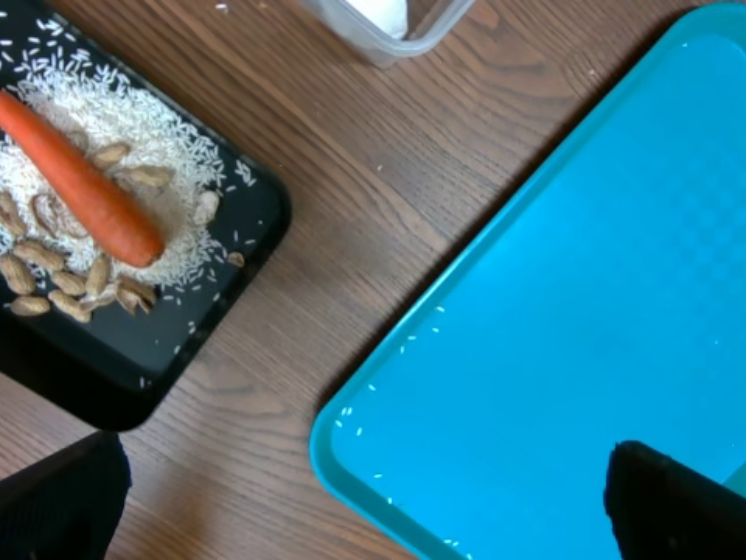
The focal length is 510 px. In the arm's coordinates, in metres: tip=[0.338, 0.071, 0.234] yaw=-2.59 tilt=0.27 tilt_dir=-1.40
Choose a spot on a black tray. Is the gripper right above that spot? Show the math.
Black tray: at (103, 366)
Spot straight below the gripper: (330, 260)
Gap right in the image ≈ -0.148 m
Gap up in the image ≈ -0.069 m
Image right, in the arm's axes = (cos(yaw), sin(yaw)) = (cos(-2.59), sin(-2.59)) = (-0.852, -0.524)
Image up, in the arm's axes = (-sin(yaw), cos(yaw)) = (0.524, -0.852)
Move = gap right × image right + gap up × image up = -0.148 × (-0.852, -0.524) + (-0.069) × (0.524, -0.852) = (0.090, 0.136) m
New position = tip + move = (0.338, 0.071) + (0.090, 0.136) = (0.428, 0.207) m
Distance to move = √(0.090² + 0.136²) = 0.163 m
Lined up (within 0.02 m)? 0.163 ≥ 0.02, so no
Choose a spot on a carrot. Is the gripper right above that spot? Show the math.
Carrot: at (120, 226)
Spot straight below the gripper: (330, 260)
Gap right in the image ≈ -0.116 m
Gap up in the image ≈ 0.025 m
Image right, in the arm's axes = (cos(yaw), sin(yaw)) = (cos(-2.59), sin(-2.59)) = (-0.852, -0.524)
Image up, in the arm's axes = (-sin(yaw), cos(yaw)) = (0.524, -0.852)
Move = gap right × image right + gap up × image up = -0.116 × (-0.852, -0.524) + 0.025 × (0.524, -0.852) = (0.112, 0.039) m
New position = tip + move = (0.338, 0.071) + (0.112, 0.039) = (0.450, 0.110) m
Distance to move = √(0.112² + 0.039²) = 0.119 m
Lined up (within 0.02 m)? 0.119 ≥ 0.02, so no
